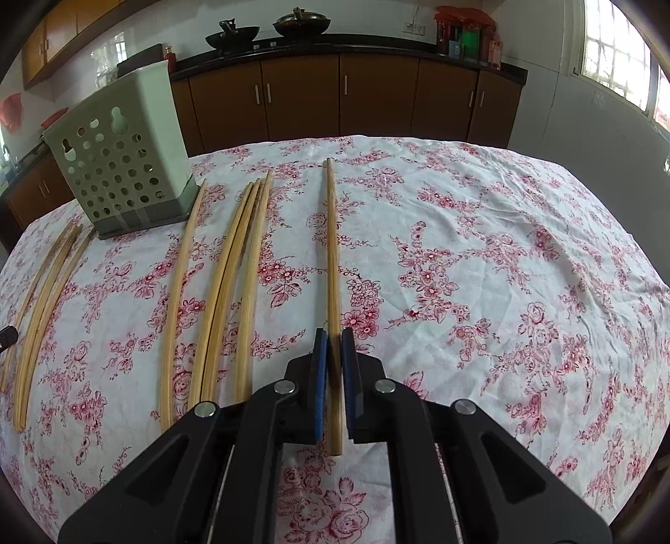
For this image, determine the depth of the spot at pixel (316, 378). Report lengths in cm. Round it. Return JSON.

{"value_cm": 9}

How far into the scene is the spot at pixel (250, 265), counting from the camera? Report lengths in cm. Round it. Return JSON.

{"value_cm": 16}

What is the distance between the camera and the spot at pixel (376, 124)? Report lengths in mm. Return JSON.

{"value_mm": 1196}

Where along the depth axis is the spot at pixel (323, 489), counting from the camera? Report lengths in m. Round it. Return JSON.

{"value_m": 0.08}

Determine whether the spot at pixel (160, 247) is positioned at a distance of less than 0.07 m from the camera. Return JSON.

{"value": false}

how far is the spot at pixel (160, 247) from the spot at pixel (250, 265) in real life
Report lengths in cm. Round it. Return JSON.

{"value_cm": 9}

